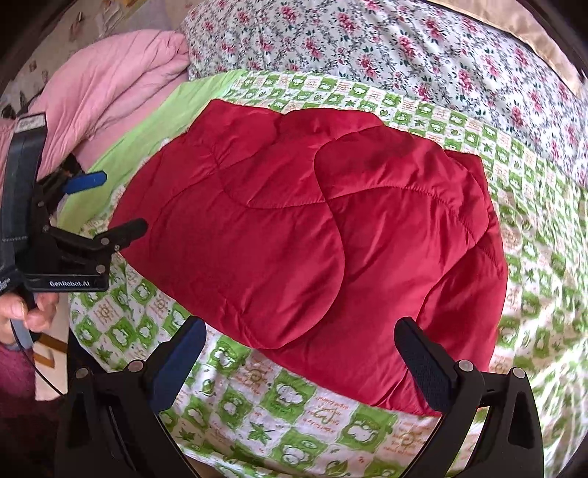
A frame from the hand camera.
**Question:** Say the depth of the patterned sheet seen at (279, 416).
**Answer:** ~17cm

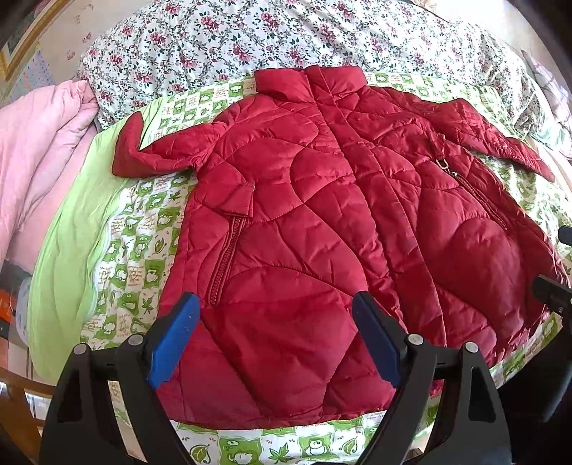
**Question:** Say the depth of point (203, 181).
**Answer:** ~31cm

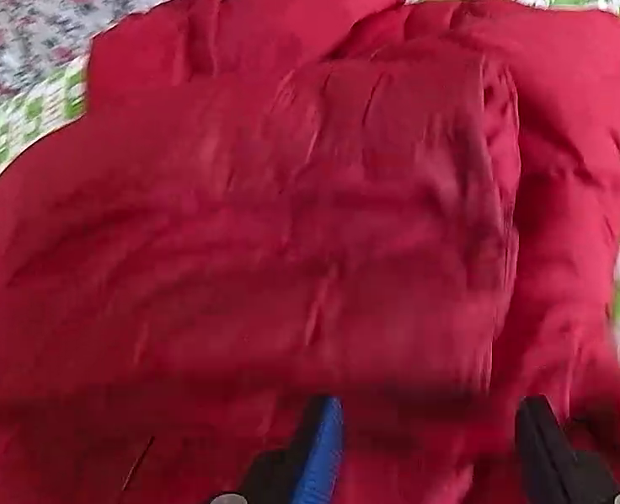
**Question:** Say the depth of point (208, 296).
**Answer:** ~17cm

